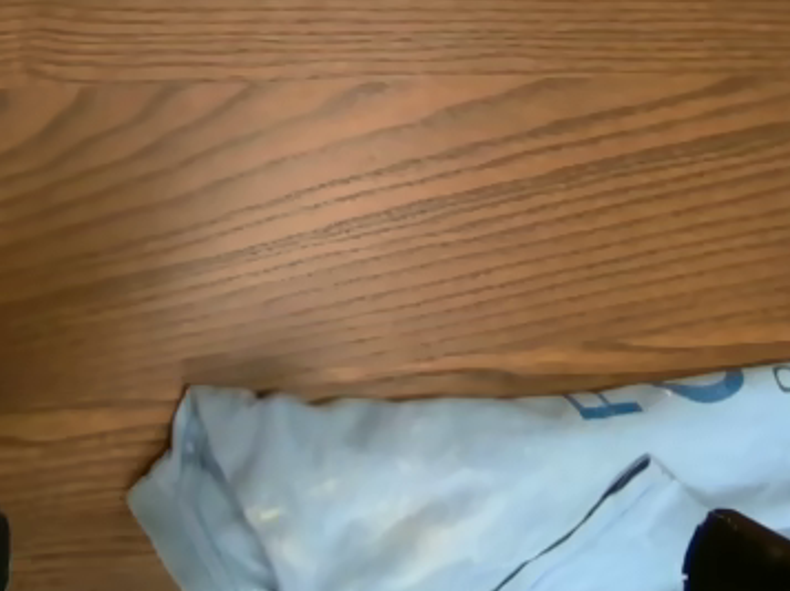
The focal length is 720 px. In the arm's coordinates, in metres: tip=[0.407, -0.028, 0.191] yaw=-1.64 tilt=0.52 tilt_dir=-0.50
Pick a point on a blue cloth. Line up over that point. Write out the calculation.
Blue cloth: at (417, 536)
Where the gripper would land: (236, 369)
Gap right in the picture ≈ 0.070 m
Gap up in the picture ≈ -0.065 m
Picture right, in the arm's axes = (cos(yaw), sin(yaw)) = (cos(-1.64), sin(-1.64)) = (-0.069, -0.998)
Picture up, in the arm's axes = (-sin(yaw), cos(yaw)) = (0.998, -0.069)
Move = gap right × picture right + gap up × picture up = 0.070 × (-0.069, -0.998) + (-0.065) × (0.998, -0.069) = (-0.070, -0.065) m
New position = tip + move = (0.407, -0.028) + (-0.070, -0.065) = (0.337, -0.093) m
Distance to move = √((-0.070)² + (-0.065)²) = 0.096 m
Lined up to begin with (within 0.02 m)? 0.096 ≥ 0.02, so no
